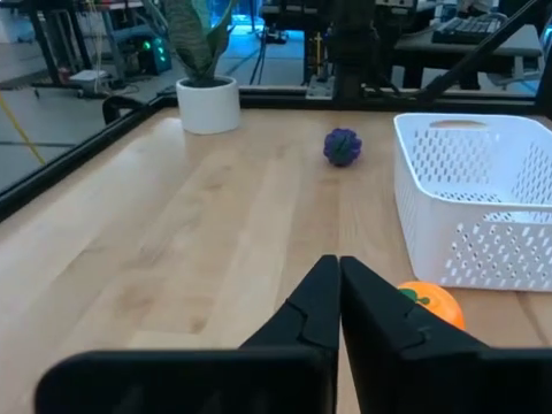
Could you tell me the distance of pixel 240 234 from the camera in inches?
14.61

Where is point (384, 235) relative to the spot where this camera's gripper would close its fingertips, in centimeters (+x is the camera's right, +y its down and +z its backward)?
(8.7, 0.7, -24.9)

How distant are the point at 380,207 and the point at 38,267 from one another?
13.02 inches

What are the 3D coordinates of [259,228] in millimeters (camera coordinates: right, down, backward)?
(-16, 21, -378)

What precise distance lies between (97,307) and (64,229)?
0.13 metres

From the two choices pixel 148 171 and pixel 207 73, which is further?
pixel 207 73

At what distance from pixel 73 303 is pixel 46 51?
4.18 m

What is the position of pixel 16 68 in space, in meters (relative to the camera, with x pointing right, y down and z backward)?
(-2.695, -1.447, -4.110)

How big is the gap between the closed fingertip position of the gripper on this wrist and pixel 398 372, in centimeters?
5.1

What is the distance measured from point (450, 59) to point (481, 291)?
83.8 cm

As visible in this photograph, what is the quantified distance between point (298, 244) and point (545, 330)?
8.14 inches

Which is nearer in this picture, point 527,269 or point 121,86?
point 527,269

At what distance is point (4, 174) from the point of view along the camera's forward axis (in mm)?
2400

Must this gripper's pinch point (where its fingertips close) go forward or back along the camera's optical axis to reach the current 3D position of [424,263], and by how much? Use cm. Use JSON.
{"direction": "forward", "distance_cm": 17.4}

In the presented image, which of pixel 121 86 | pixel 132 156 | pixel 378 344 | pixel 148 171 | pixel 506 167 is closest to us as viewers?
pixel 378 344

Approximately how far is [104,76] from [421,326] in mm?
4221

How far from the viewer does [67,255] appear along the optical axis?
0.35 metres

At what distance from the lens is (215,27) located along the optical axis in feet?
1.82

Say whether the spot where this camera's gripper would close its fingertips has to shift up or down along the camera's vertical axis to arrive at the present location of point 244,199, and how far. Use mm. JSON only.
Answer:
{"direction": "up", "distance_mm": 29}

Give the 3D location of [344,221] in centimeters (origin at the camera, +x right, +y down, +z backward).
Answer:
(7.1, 1.5, -38.0)

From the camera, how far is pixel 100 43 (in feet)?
11.97

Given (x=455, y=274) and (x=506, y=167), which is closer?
(x=455, y=274)

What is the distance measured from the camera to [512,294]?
0.912ft

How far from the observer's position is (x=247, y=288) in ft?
1.00

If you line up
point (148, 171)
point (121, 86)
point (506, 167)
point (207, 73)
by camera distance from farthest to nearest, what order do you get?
1. point (121, 86)
2. point (207, 73)
3. point (148, 171)
4. point (506, 167)

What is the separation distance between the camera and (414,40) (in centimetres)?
98.4

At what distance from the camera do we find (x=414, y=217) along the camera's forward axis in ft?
0.94
